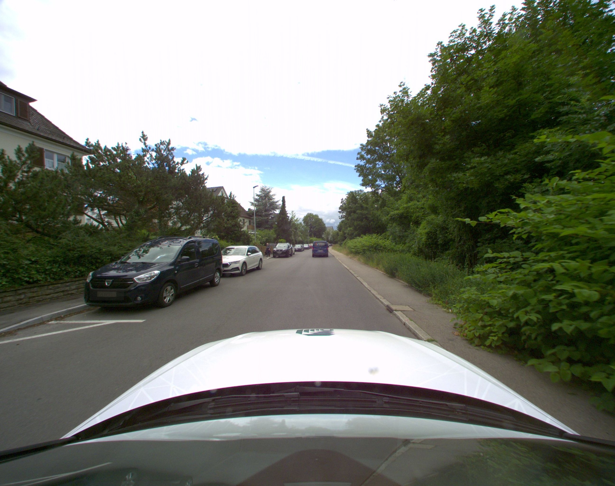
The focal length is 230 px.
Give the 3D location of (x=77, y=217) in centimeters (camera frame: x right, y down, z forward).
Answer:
(-770, -76, 755)

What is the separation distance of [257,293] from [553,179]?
691cm

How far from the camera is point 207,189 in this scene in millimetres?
14370

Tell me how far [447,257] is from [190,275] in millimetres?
10550

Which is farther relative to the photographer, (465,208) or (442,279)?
(465,208)

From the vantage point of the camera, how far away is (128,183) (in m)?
9.64

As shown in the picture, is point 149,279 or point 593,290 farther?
point 149,279

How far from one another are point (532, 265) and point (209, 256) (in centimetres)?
816

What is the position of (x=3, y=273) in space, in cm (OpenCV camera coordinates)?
(-689, 70, 514)

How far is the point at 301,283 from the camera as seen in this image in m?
9.08

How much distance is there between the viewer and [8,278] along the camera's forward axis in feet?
17.2

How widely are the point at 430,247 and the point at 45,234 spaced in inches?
645

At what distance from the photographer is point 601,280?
1476 millimetres

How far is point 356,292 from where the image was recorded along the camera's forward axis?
727 centimetres

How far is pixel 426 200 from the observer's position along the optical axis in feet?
47.4

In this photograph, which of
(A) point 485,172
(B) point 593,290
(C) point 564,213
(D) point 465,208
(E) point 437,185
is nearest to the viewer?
(B) point 593,290

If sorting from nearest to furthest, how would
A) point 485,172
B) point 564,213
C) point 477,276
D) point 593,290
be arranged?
point 593,290 < point 564,213 < point 477,276 < point 485,172

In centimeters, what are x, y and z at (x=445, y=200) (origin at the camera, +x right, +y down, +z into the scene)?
(470, -142, 810)

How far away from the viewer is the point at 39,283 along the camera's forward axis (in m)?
5.79

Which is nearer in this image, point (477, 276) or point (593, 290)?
point (593, 290)

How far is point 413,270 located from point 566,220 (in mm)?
5379

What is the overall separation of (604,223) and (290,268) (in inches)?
544

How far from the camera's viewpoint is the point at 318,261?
20.4 m
